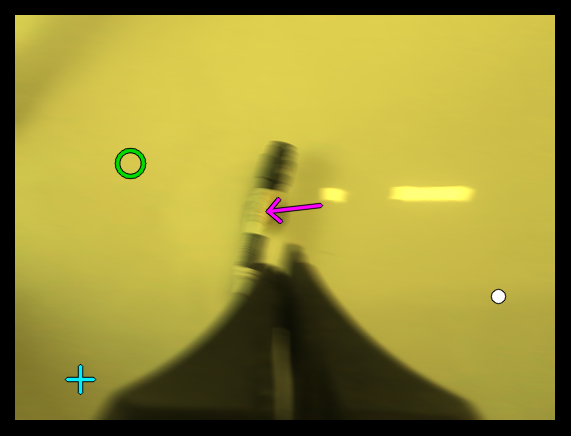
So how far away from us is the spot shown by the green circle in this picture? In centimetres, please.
~38.0 centimetres
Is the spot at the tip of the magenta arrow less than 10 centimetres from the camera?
no
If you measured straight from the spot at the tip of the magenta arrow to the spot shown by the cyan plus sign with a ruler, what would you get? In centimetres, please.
~22.1 centimetres
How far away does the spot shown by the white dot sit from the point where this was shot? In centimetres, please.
~34.8 centimetres
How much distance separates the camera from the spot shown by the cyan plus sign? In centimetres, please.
~36.2 centimetres
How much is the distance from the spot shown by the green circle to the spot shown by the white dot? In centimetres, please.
~34.1 centimetres
